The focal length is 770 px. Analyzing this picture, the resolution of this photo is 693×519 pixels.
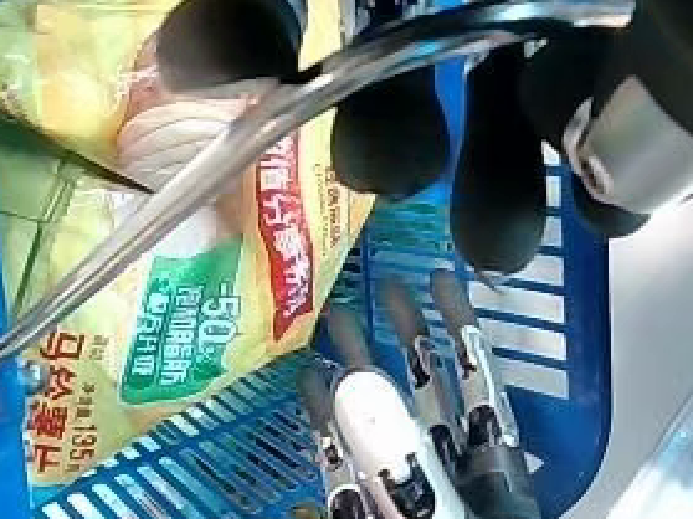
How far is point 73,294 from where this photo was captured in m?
0.168

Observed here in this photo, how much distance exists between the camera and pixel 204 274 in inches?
11.92

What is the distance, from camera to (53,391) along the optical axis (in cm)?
29.5

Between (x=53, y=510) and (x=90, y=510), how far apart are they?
1.4 cm

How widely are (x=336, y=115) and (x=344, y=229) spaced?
0.716 feet

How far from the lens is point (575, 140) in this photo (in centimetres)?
10.7

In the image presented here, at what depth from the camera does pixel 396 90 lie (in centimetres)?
12.3

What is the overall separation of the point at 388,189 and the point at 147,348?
19.9 cm

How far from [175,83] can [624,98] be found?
0.065 meters

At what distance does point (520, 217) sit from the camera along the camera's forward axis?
0.441ft

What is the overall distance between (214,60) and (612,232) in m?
0.071

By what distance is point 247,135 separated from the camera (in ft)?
0.375

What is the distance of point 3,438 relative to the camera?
21.6 cm

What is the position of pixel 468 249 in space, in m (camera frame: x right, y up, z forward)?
(0.022, 0.002, 0.141)

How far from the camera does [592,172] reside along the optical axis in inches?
4.13

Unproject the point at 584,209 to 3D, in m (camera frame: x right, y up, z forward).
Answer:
(0.040, 0.008, 0.127)

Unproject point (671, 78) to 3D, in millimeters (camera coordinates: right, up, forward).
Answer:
(34, 19, 78)

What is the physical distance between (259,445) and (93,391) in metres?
0.103
